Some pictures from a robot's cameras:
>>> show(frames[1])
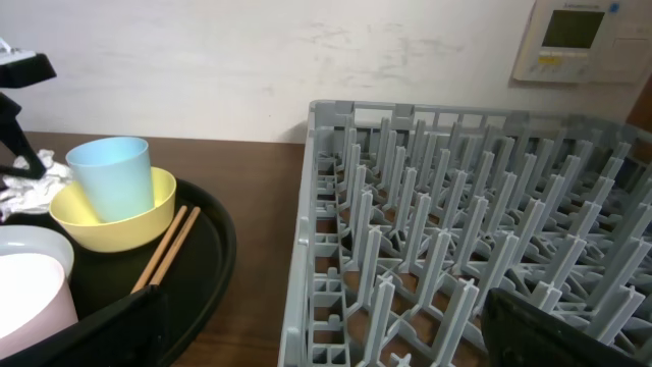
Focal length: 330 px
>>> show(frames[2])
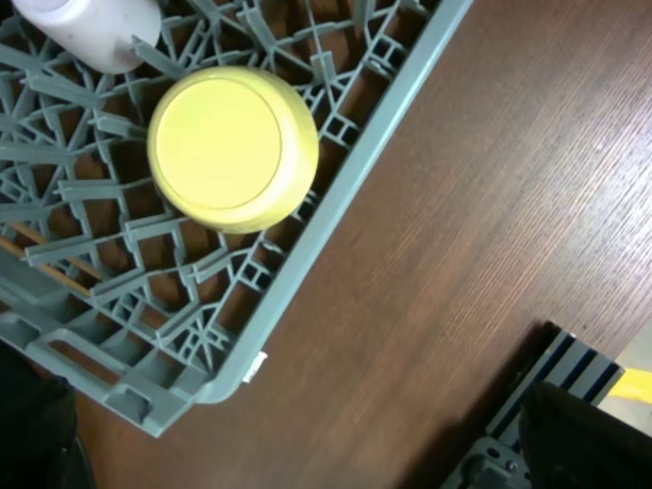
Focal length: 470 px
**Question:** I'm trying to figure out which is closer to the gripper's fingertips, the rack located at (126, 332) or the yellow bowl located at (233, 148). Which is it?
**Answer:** yellow bowl

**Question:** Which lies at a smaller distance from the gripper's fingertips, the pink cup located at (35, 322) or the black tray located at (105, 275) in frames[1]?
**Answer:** pink cup

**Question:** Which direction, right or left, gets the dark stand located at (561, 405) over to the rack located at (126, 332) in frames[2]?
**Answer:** left

